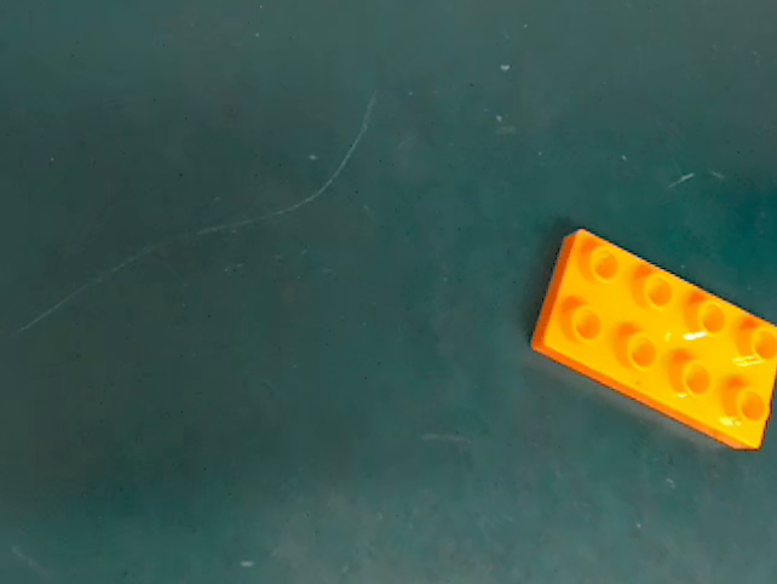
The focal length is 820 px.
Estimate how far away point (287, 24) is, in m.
0.223
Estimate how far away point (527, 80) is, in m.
0.233
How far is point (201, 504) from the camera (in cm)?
18.9
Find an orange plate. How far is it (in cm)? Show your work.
Location: (631, 322)
Edges: (551, 285), (773, 397)
Size in pixels = sqrt((773 - 551)^2 + (397 - 285)^2) = 249 px
True size: about 6.5 cm
Depth = focal length * true size / size in pixels = 820 * 6.5 / 249 = 21.4 cm
